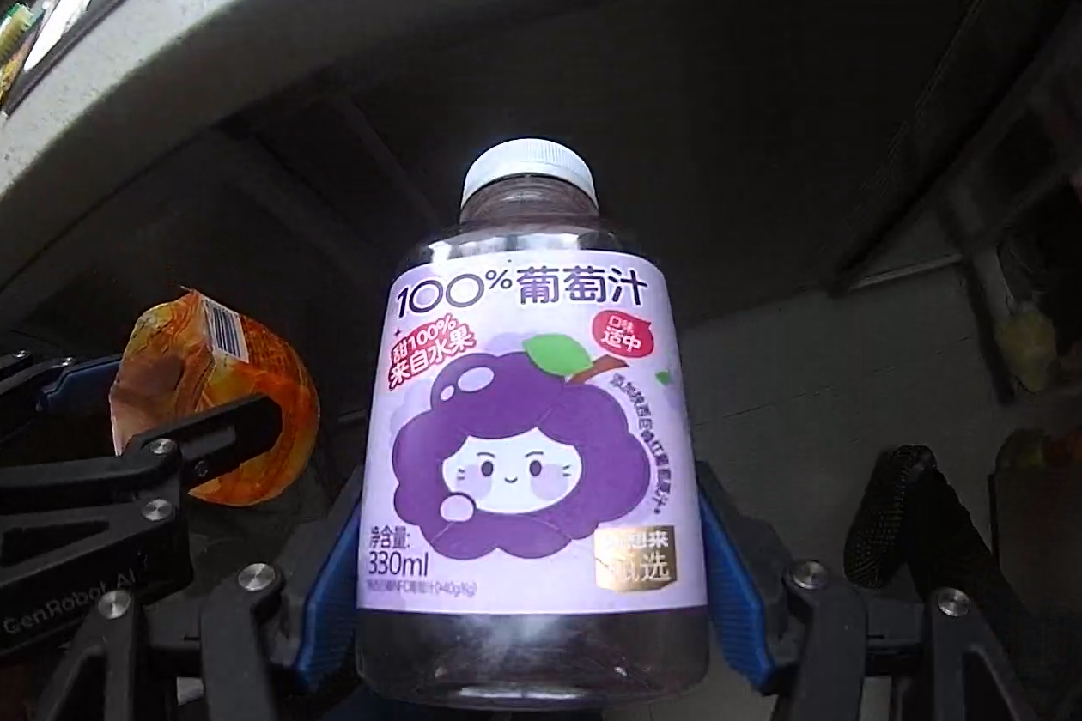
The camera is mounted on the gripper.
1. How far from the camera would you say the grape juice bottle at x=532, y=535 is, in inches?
Around 3.2 inches.
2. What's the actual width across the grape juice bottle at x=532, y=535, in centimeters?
Around 6.1 centimeters across.
